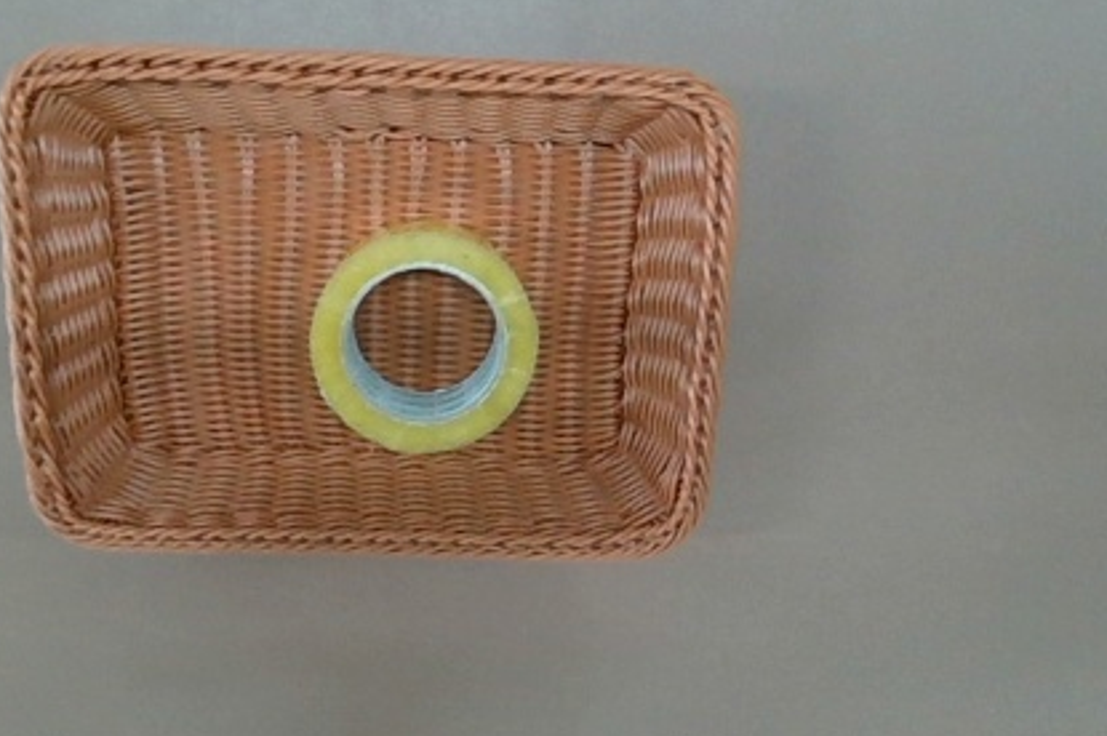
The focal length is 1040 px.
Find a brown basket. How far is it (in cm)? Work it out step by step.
Location: (185, 188)
Edge pixels: (8, 295), (725, 310)
Span in pixels = sqrt((725 - 8)**2 + (310 - 295)**2) = 717 px
True span ~ 34.3 cm
Distance from the camera = focal length * true span / span in pixels = 1040 * 34.3 / 717 = 49.8 cm
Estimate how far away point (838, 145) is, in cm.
54.3
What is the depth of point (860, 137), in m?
0.542
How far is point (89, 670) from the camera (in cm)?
60.9
